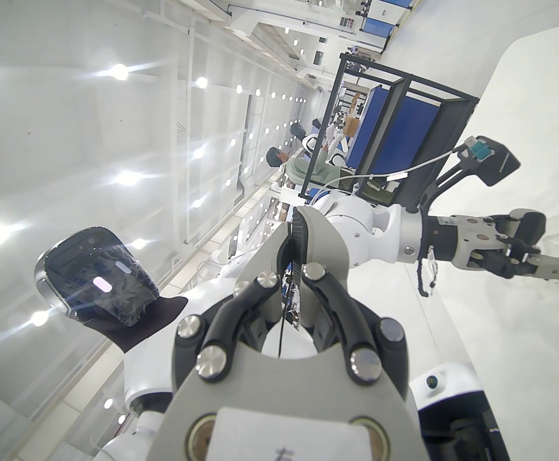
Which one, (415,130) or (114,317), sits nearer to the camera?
(114,317)

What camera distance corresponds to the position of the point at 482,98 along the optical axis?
0.531m

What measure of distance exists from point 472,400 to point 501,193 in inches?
28.90

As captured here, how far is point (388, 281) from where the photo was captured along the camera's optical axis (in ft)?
6.930

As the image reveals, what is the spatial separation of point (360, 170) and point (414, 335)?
4.113ft

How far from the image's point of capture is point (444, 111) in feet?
4.159

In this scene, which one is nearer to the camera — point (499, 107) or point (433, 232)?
point (433, 232)

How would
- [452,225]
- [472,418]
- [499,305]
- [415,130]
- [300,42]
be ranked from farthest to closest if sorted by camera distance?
[300,42] > [415,130] > [472,418] > [499,305] > [452,225]

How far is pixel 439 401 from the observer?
0.687 metres

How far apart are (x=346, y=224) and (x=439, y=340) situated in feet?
4.860

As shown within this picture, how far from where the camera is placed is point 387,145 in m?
1.564

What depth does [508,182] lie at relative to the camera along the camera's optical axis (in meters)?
0.385

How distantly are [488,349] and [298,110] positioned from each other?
7.410m

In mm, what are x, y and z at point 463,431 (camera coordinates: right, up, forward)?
(637, -738, 637)

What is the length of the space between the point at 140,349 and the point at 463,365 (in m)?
1.036

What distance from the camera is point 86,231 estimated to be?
412 mm

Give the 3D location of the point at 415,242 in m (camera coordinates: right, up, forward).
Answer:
(0.157, -0.023, 0.241)

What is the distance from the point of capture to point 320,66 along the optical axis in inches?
232.86

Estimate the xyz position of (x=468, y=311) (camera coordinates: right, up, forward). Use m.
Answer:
(0.364, -0.174, 0.385)

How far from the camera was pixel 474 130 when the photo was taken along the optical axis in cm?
53.3

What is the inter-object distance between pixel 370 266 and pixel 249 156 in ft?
15.083

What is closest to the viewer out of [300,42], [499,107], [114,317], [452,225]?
[452,225]

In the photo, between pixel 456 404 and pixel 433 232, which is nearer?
pixel 433 232
